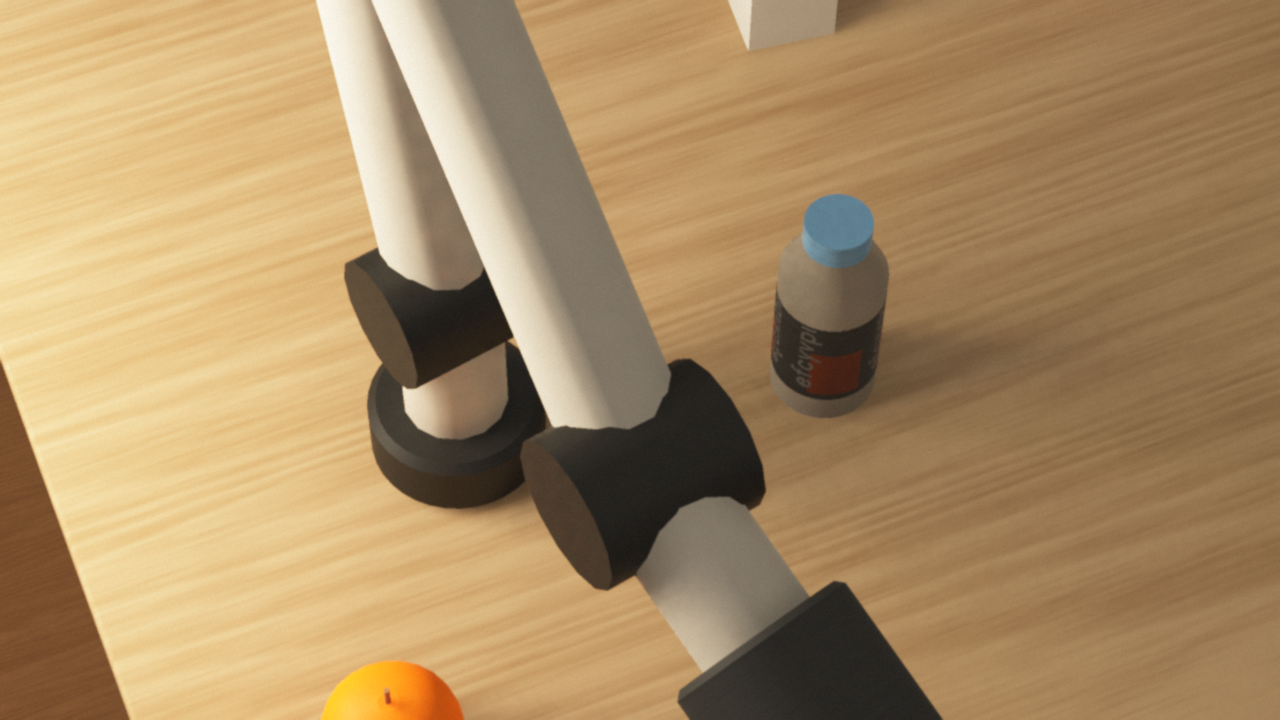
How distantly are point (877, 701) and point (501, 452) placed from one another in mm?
314

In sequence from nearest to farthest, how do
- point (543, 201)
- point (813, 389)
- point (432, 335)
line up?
1. point (543, 201)
2. point (432, 335)
3. point (813, 389)

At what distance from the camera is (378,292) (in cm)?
115.6

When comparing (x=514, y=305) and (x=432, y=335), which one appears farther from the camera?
(x=432, y=335)

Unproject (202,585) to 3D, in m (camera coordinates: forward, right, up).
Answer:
(1.238, -0.191, -0.098)

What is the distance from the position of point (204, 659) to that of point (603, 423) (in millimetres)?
309

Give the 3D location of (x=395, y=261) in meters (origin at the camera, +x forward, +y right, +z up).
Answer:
(1.154, -0.099, 0.040)

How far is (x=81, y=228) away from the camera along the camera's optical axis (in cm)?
134.8

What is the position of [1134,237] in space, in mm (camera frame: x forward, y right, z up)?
(1350, 235, 58)

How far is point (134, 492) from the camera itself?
126.4 cm

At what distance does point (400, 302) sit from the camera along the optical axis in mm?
1152

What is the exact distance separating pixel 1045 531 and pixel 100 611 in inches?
16.37

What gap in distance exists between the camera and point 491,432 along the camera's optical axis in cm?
124.2

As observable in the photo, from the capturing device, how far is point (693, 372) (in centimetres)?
100.1

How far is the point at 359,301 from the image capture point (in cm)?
118.9

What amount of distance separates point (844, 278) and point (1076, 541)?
161mm

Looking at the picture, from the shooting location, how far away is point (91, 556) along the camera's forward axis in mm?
1245

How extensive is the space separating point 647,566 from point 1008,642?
286 mm

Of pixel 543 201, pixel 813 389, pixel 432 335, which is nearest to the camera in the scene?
pixel 543 201

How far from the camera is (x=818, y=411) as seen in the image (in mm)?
1286

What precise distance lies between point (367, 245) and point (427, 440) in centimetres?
14.2

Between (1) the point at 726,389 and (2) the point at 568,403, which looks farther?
(1) the point at 726,389

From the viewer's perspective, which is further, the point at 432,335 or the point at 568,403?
the point at 432,335
